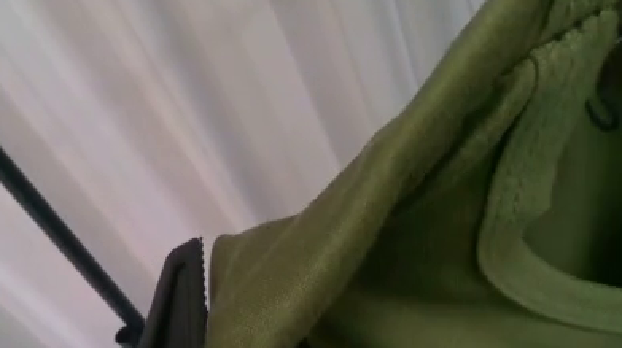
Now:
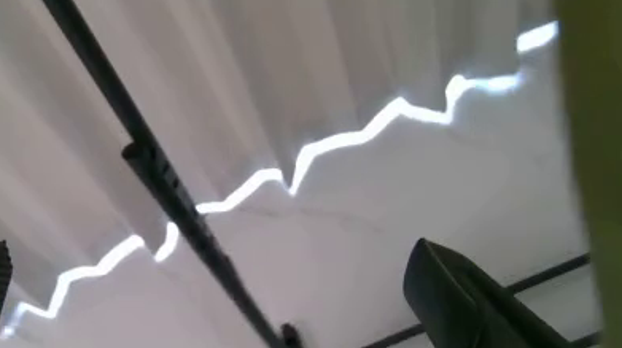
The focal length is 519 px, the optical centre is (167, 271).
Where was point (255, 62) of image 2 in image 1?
[266, 195]
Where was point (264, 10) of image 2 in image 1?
[272, 152]
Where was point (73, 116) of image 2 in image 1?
[98, 245]
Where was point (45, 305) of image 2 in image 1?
out of view
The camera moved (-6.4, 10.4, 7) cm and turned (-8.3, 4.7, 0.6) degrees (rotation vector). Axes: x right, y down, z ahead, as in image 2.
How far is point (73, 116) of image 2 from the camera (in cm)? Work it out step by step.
In image 1: (98, 245)
Lens distortion: small
Corrected for the turn = (98, 245) rotated by (8.3, -4.7, -0.6) degrees = (52, 169)
Shift in y = 169 - 116 = 53 px
Pixels from centre = 169 - 271 = -102 px
Depth = (focal length × move down - pixels from centre × move ahead) / shift = (519 × 10.4 - (-102) × 7) / 53 = (5397.6 - (-714)) / 53 = 6111.6 / 53 = 115.3 cm
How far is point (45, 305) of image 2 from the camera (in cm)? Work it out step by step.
In image 1: out of view, so can't triangulate
Depth by eye ≈ 150.1 cm
